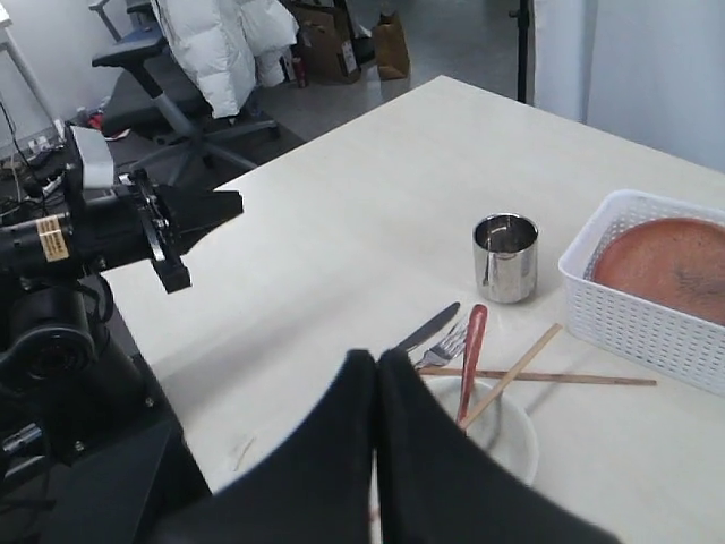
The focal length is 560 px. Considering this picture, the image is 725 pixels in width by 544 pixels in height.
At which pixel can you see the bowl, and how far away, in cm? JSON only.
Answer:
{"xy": [515, 435], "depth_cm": 45.6}

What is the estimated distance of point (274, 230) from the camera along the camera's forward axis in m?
0.798

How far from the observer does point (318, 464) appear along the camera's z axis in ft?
0.240

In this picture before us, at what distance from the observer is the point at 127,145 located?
8.866ft

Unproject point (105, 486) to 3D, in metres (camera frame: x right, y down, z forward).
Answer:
(-0.235, 0.218, 0.519)

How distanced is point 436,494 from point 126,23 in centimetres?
312.5

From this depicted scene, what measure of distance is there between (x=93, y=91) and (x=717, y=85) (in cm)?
276.8

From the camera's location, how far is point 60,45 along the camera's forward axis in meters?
2.680

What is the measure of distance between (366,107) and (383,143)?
70.84 inches

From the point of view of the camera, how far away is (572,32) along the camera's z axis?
125.2 cm

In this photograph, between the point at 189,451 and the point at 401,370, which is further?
the point at 189,451

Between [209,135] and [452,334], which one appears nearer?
[452,334]

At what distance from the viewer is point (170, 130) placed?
2.089 m

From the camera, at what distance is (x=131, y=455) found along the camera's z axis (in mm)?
530

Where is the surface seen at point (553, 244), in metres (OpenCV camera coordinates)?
(0.230, -0.007, 0.671)

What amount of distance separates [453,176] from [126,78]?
180.8 cm

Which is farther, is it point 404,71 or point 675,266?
point 404,71

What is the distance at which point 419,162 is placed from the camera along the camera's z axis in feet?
2.823

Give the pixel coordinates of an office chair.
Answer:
(171, 68)
